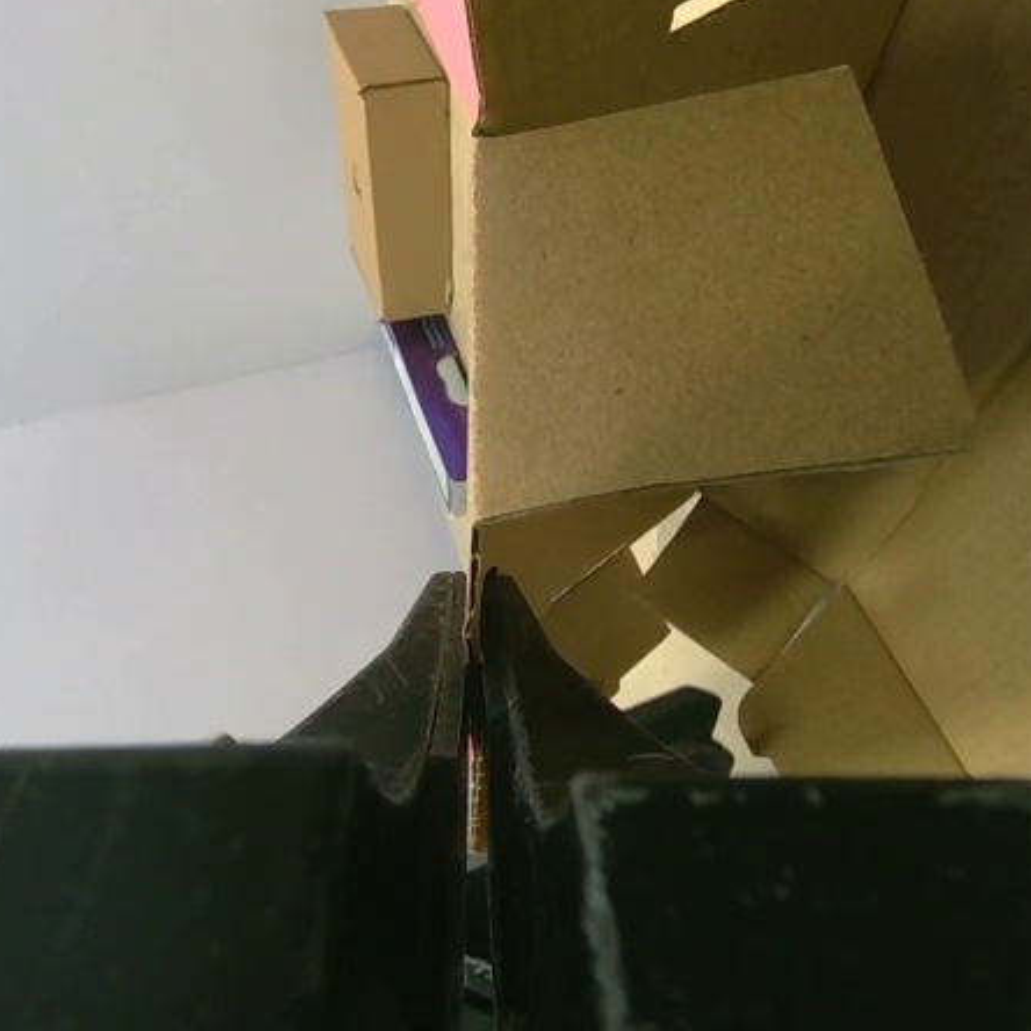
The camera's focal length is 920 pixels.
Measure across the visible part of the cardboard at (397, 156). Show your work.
Real size ~ 19.5 cm
Opposite edges: (382, 8), (414, 316)
Apparent size = sqrt((414 - 382)**2 + (316 - 8)**2) = 310 px
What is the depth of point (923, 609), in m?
0.230
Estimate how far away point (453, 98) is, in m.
0.524
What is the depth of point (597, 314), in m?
0.120
